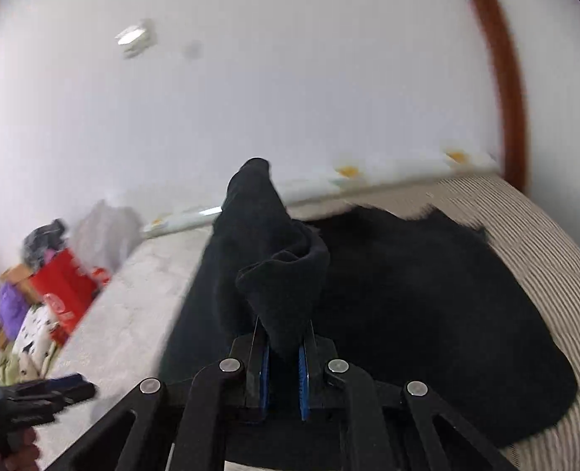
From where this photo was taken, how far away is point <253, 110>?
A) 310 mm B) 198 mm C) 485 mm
C
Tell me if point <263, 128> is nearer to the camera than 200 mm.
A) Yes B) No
B
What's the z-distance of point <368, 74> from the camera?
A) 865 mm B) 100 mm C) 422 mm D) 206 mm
C
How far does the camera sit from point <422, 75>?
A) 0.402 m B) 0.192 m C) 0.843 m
A
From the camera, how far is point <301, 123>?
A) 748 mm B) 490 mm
B
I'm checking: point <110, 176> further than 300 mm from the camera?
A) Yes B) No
A
